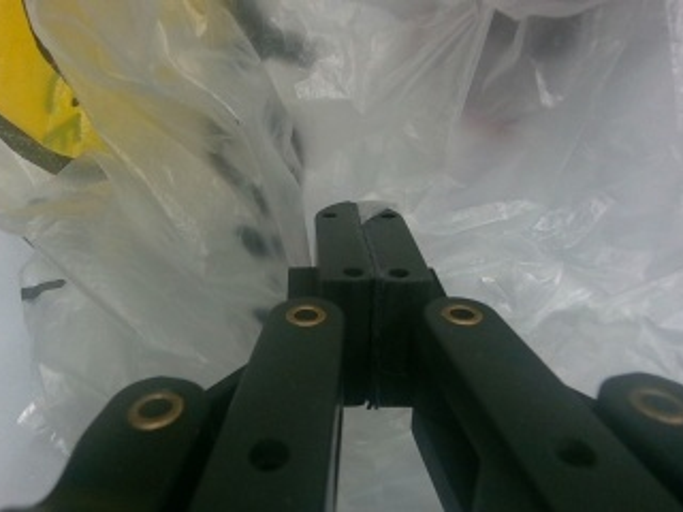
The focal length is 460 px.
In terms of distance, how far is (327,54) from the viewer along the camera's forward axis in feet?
0.511

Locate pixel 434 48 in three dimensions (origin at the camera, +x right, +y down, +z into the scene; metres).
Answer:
(0.031, -0.071, 0.159)

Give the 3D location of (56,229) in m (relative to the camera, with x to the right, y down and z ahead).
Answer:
(-0.077, -0.007, 0.121)

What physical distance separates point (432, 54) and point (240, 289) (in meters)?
0.102

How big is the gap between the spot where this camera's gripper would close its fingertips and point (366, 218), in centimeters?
1.1

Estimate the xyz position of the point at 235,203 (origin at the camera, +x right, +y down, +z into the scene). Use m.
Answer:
(-0.031, -0.015, 0.136)

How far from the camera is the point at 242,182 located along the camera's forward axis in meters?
0.139

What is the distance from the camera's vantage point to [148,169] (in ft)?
0.427

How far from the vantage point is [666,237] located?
0.152m

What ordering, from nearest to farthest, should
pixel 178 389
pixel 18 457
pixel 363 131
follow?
pixel 178 389, pixel 18 457, pixel 363 131

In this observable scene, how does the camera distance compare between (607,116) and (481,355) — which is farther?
(607,116)

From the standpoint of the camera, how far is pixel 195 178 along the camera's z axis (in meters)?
0.135

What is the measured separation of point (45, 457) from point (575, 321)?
0.488 feet

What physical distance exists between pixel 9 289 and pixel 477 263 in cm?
13.7

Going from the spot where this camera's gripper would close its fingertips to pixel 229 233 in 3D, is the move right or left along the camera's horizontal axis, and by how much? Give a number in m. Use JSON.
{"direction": "left", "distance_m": 0.038}

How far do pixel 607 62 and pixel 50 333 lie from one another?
0.199 meters

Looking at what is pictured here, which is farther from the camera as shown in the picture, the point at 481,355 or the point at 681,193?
the point at 681,193

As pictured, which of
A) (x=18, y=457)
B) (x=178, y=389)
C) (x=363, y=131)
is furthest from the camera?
(x=363, y=131)

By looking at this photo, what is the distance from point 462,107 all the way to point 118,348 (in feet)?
0.422

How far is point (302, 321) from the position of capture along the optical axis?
0.079 m

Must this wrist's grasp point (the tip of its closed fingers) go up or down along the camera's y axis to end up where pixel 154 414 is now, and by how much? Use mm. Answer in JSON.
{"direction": "down", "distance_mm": 19}

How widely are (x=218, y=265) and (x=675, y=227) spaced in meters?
0.146

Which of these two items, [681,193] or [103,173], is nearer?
[103,173]

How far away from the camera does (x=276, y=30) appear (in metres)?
0.154

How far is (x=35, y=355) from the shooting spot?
11.6cm

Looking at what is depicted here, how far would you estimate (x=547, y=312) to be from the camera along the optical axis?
13.8 centimetres

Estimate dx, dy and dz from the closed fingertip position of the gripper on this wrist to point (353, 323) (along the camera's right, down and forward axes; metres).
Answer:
(-0.004, 0.010, -0.027)
